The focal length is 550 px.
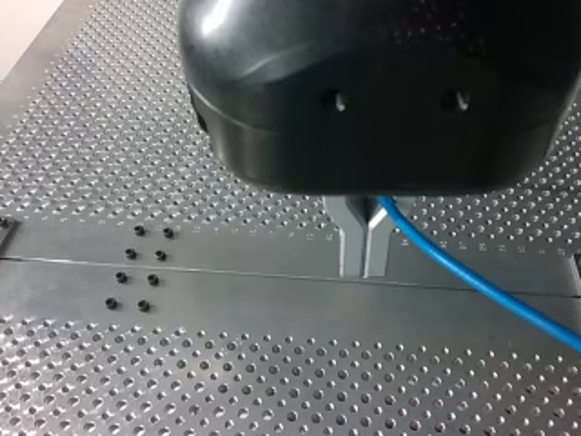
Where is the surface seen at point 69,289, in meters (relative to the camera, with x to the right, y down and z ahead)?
(-0.209, 0.068, 0.538)

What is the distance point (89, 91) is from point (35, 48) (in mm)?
145

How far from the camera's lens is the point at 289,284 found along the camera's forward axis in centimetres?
53.6

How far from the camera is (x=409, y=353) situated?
0.482 metres

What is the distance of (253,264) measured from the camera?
554 mm

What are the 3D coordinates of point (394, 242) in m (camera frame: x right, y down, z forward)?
(0.109, 0.026, 0.569)

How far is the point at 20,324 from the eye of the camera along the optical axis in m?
0.514

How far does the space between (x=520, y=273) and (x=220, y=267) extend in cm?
29.9

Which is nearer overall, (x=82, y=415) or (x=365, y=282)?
(x=82, y=415)

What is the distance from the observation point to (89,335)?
1.653ft

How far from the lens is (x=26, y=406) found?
460 mm

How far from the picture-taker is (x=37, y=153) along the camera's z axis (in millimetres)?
672

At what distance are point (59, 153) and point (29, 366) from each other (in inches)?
10.96

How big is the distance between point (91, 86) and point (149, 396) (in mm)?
465

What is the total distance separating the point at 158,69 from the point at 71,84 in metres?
0.115

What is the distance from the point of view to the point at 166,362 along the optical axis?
0.483 metres

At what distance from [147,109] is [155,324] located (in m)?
0.324

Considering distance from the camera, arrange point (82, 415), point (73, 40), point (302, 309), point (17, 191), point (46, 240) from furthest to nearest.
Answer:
point (73, 40) → point (17, 191) → point (46, 240) → point (302, 309) → point (82, 415)

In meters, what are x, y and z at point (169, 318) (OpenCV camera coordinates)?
(-0.111, 0.093, 0.513)

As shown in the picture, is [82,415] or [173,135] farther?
[173,135]

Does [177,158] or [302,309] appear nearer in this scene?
[302,309]

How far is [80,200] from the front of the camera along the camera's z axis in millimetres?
618

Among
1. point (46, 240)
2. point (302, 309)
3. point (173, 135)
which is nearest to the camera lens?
point (302, 309)
